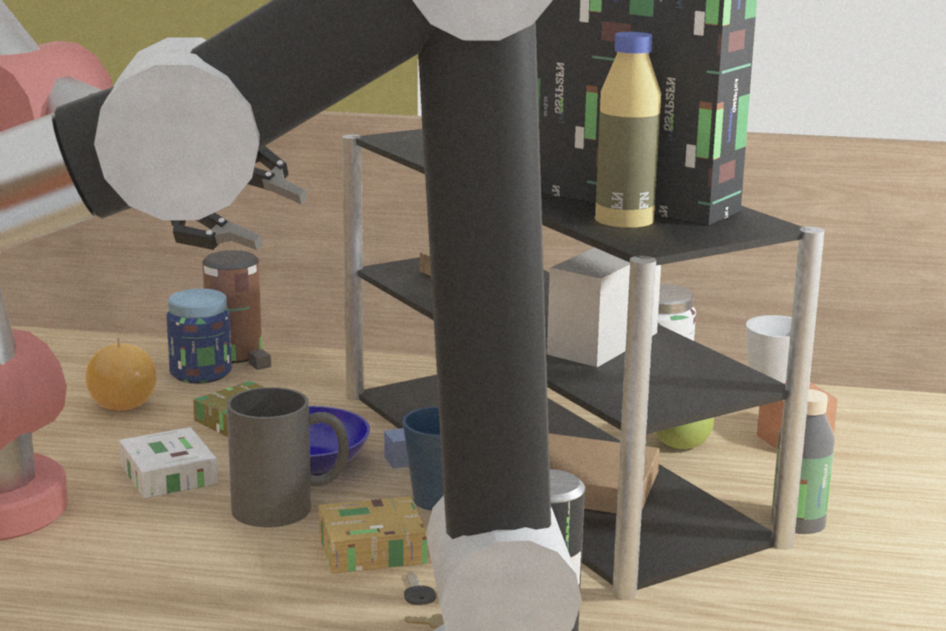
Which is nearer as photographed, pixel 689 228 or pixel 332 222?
pixel 689 228

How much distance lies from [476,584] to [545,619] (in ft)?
0.189

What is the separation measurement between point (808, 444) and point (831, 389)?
38.5 cm

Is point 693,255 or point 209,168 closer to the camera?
point 209,168

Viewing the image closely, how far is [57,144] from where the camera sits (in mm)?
912

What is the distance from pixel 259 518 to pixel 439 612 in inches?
8.77

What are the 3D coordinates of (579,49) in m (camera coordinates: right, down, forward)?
(0.092, -0.231, 1.278)

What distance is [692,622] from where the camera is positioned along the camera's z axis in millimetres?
1210

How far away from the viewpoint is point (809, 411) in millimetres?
1329

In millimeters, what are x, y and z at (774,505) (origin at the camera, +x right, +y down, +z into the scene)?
(280, 176, 1372)

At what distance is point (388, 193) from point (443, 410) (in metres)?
1.027

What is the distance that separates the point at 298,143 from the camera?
2005 mm

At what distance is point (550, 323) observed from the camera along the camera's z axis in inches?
53.13

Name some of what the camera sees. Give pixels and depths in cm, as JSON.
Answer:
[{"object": "block", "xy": [590, 307], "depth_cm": 131.9}, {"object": "can", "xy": [239, 295], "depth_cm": 171.6}]

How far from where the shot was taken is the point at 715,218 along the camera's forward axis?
1.255 m

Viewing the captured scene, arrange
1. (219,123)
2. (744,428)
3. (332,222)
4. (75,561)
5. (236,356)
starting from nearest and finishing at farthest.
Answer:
(219,123), (75,561), (744,428), (236,356), (332,222)

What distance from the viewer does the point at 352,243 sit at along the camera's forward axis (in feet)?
5.193

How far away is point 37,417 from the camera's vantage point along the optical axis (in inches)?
52.71
